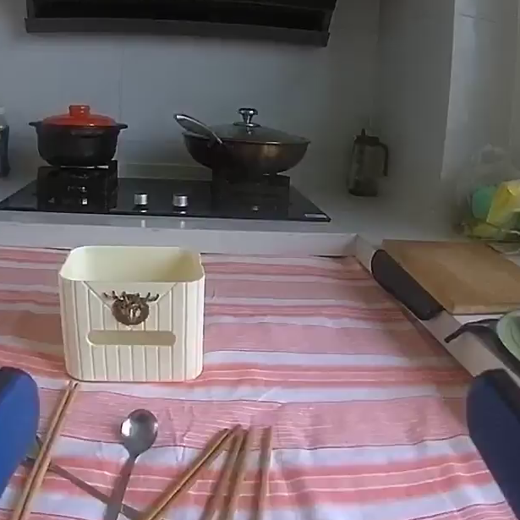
width (the cream ribbed plastic utensil holder): 16 cm.
closer one (the stove, the cutting board seen at [468, 278]): The cutting board.
point-to-point distance the cutting board seen at [468, 278]–the cream ribbed plastic utensil holder seen at [130, 301]: 52 cm.
